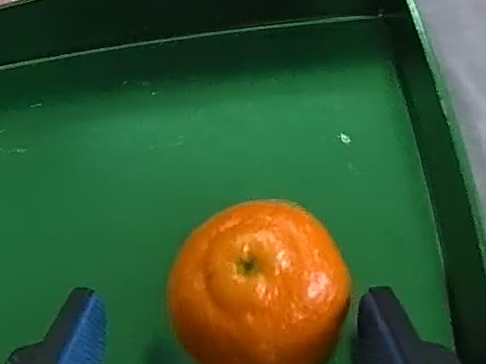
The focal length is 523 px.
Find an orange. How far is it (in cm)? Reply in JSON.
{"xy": [257, 303], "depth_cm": 10.7}
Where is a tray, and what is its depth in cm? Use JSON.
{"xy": [129, 9], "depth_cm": 18.9}
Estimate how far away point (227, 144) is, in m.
0.17
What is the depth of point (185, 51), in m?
0.20
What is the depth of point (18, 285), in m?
0.16
